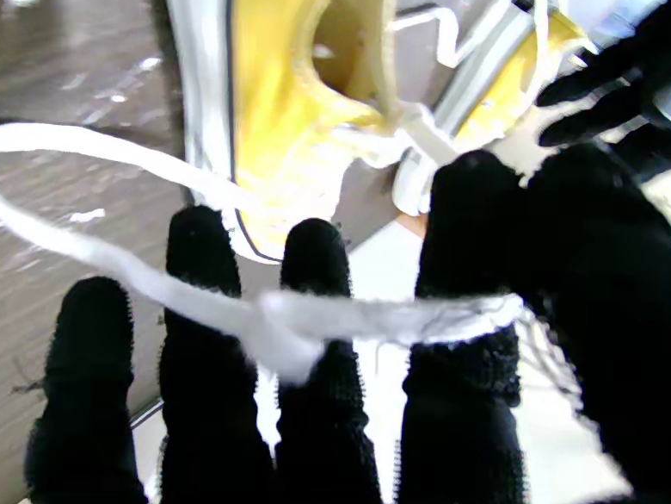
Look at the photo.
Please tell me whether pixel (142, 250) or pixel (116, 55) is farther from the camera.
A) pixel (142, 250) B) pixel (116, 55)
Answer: A
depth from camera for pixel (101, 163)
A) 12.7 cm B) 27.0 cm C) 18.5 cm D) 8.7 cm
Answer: C
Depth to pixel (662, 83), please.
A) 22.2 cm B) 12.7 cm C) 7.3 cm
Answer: A
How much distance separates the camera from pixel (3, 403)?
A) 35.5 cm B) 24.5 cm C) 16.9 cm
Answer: B
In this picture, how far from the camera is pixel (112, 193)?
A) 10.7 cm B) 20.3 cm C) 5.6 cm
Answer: B
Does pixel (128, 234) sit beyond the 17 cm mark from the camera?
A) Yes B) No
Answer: A
